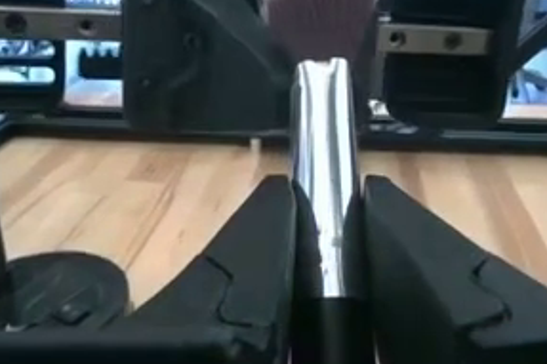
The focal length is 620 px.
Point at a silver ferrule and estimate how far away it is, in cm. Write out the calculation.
Pixel: (326, 174)
Edges: (292, 180), (359, 177)
Apparent span = √((359 - 292)² + (180 - 177)²) = 67 px
True span ≈ 1.1 cm
Distance from the camera = focal length · true span / apparent span = 620 · 1.1 / 67 = 10.2 cm
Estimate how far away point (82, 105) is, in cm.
83.4
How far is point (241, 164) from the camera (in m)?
0.684
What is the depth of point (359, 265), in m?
0.094
